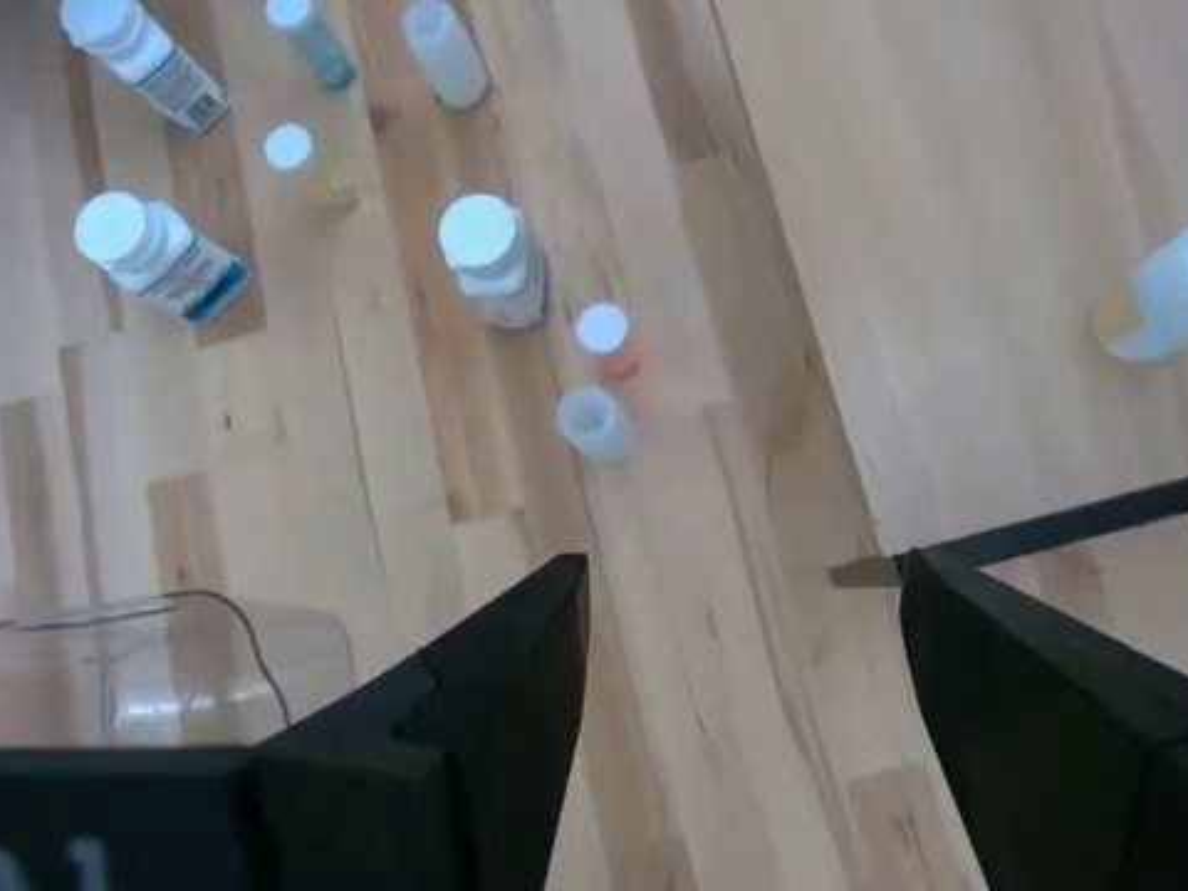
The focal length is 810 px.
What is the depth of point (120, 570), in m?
0.47
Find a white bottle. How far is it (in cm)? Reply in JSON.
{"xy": [137, 238], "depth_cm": 41.3}
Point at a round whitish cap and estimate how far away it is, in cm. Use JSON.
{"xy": [605, 322], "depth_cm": 41.1}
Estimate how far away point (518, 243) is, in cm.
40.7
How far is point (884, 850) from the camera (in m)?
0.42
